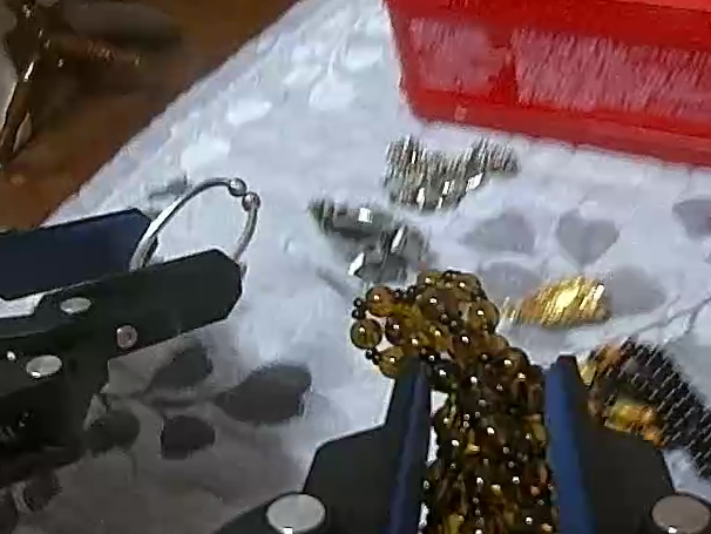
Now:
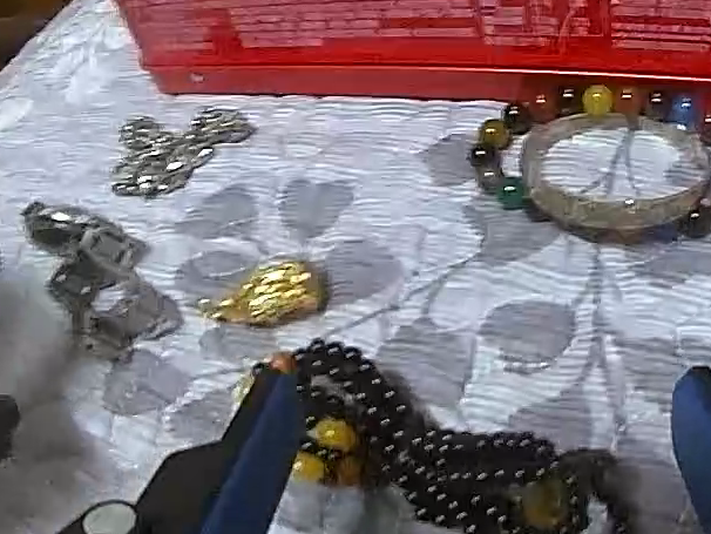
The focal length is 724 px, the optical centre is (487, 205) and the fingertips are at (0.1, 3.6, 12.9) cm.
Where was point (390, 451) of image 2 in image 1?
[680, 424]
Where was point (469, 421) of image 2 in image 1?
out of view
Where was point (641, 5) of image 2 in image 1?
out of view
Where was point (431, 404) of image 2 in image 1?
[701, 395]
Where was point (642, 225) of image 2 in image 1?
out of view
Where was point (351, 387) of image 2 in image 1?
[655, 375]
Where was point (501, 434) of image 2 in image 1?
out of view
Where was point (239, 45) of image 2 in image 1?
[516, 93]
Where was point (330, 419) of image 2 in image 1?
[627, 399]
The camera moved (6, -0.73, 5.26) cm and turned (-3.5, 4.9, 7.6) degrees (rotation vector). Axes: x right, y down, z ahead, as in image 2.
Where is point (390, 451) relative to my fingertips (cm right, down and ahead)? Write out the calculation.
Same point in image 1: (680, 424)
Lens distortion: too large to triangulate
Depth by eye ≈ 13.2 cm
Right of the camera ≈ -1.9 cm
Down from the camera ≈ 4.7 cm
From the fingertips = (right, down, depth) - fingertips = (-1.9, 4.7, 13.2) - (0.1, 3.6, 12.9) = (-2.0, 1.1, 0.3) cm
Is that point where the fingertips would close? maybe
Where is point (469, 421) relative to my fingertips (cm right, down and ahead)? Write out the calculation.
Same point in image 1: out of view, so can't triangulate
Depth by eye ≈ 14.3 cm
Right of the camera = (x - centre x) × depth / focal length = (469 - 487) × 14.3 / 724 = -0.4 cm
Down from the camera = (y - centre y) × depth / focal length = (421 - 205) × 14.3 / 724 = 4.3 cm
From the fingertips = (right, down, depth) - fingertips = (-0.4, 4.3, 14.3) - (0.1, 3.6, 12.9) = (-0.5, 0.7, 1.4) cm
Is that point where the fingertips would close? maybe
